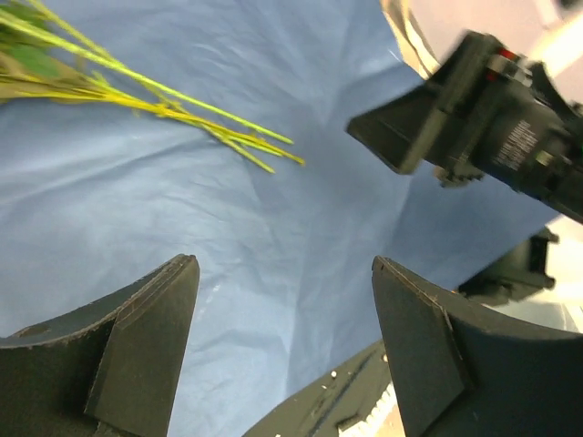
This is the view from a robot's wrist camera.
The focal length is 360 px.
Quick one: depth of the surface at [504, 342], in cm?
around 6.0 cm
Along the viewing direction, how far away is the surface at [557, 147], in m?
around 0.214 m
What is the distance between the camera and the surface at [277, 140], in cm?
around 38.6 cm
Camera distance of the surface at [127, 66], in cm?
around 31.5 cm
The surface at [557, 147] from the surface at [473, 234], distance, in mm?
around 183 mm
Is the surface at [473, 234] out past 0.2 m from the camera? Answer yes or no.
yes
